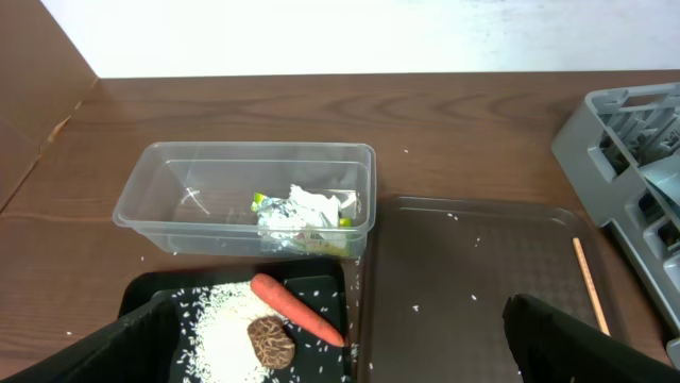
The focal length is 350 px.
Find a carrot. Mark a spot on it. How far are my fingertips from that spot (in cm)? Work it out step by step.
Where the fingertips would meet: pixel (339, 314), depth ≈ 9.5 cm
Carrot: pixel (268, 288), depth ≈ 42.3 cm
Ahead = object depth - fingertip depth = 42.3 - 9.5 = 32.8 cm
Right of the fingertips ≈ -9.0 cm
Down from the fingertips ≈ 8.5 cm
Distance = sqrt(ahead^2 + right^2 + down^2) = sqrt(32.8^2 + (-9.0)^2 + 8.5^2) = 35.1 cm
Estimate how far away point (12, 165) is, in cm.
57.1
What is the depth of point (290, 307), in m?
0.414
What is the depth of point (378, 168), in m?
0.557
